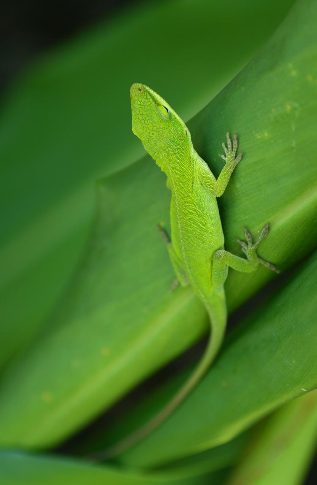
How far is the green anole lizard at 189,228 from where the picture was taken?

Maybe 0.176m.

